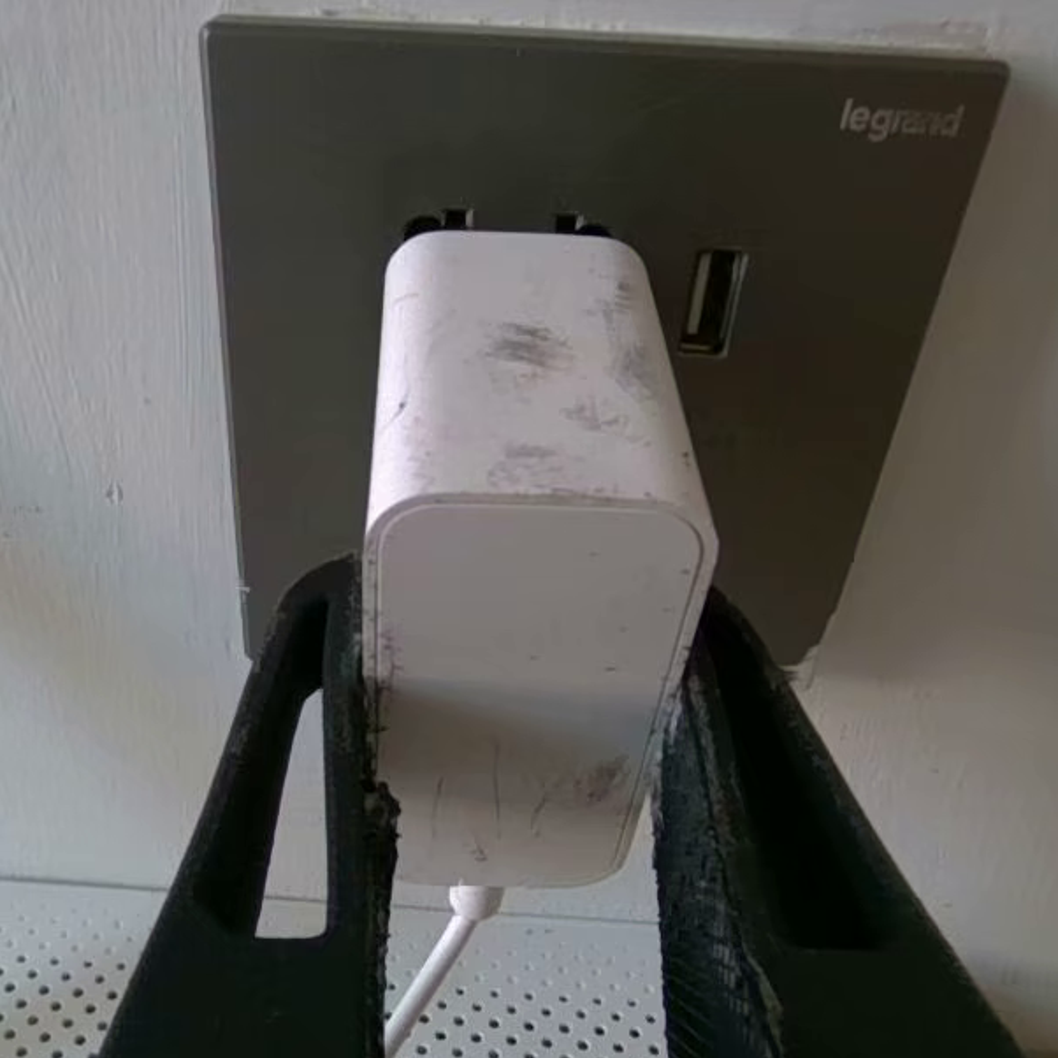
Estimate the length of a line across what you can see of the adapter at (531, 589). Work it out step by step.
Actual size ≈ 2.9 cm
Endpoints: (361, 589), (707, 589)
Apparent size = 707 - 361 = 346 px
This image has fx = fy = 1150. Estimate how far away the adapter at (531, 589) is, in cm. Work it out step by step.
Depth = focal length · actual size / apparent size = 1150 · 2.9 / 346 = 9.6 cm
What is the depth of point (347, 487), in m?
0.15
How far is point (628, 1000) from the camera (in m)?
0.21
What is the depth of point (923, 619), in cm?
17.0
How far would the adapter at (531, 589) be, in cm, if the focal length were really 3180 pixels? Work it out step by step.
Depth = focal length · actual size / apparent size = 3180 · 2.9 / 346 = 26.7 cm
